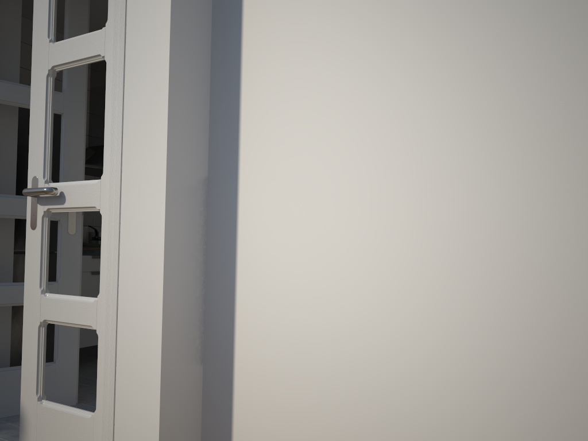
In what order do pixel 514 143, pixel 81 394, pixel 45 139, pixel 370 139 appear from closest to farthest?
pixel 514 143, pixel 370 139, pixel 45 139, pixel 81 394

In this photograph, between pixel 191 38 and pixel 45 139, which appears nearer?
pixel 191 38

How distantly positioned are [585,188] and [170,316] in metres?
1.25

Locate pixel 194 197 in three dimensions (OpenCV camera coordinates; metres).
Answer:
(-0.34, -0.15, 1.76)

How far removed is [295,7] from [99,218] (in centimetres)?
331

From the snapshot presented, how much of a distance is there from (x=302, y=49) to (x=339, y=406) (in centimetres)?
113

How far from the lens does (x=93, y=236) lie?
4.06 metres

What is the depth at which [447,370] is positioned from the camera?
139 centimetres

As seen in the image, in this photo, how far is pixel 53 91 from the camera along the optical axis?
81.0 inches

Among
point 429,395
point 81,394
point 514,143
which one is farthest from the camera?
point 81,394

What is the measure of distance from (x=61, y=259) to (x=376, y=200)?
6.27 feet

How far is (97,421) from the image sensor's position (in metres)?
1.84

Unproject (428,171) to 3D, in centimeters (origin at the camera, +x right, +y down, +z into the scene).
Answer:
(38, -19, 143)

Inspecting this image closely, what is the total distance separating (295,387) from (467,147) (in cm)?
89

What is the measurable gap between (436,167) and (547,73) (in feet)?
1.16

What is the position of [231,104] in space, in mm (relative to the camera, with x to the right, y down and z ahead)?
(-220, -476, 1778)

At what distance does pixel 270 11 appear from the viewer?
1.71 m

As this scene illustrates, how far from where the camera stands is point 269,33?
171cm

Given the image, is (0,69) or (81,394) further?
(81,394)

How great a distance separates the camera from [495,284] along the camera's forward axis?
134cm

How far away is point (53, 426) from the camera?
1.96 metres

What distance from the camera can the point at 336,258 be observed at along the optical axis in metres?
1.56
